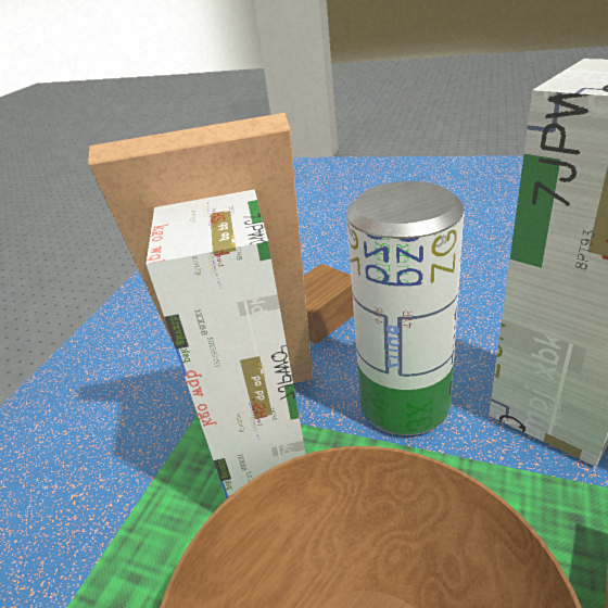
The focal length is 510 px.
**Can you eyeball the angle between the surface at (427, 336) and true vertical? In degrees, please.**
0

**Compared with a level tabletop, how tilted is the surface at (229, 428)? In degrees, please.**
90

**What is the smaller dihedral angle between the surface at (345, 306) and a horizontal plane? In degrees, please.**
90

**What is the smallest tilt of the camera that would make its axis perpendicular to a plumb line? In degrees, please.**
35

